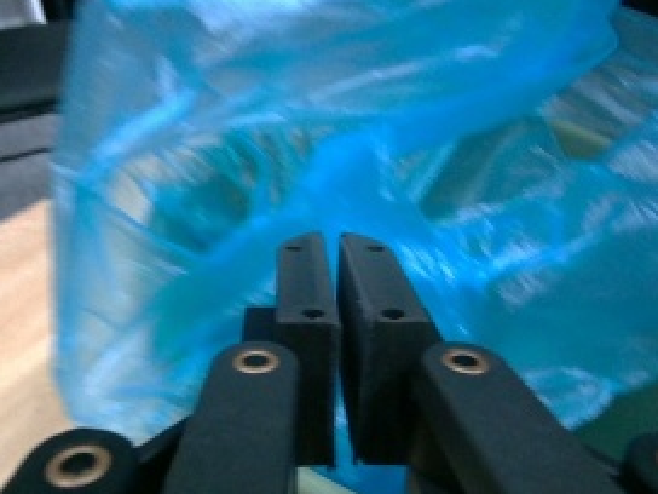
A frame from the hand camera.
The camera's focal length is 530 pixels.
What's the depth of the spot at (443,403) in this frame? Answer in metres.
Somewhere near 0.067 m.
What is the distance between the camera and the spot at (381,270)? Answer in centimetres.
Around 9.6 cm.
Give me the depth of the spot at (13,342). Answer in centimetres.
About 36.6 cm from the camera.
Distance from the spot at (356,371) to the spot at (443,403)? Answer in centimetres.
I get 2.0 cm.
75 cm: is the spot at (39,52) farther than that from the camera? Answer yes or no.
Yes.
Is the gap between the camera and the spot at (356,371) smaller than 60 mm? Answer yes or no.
No.
